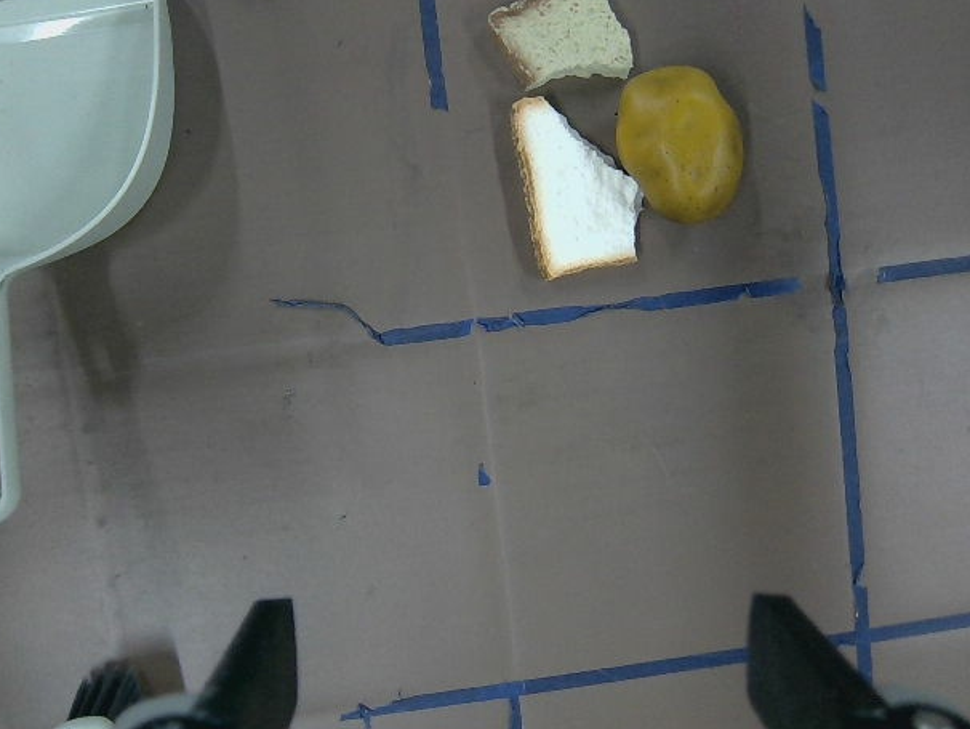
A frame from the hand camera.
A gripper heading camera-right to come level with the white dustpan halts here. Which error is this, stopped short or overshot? overshot
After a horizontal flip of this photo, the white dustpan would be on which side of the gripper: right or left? right
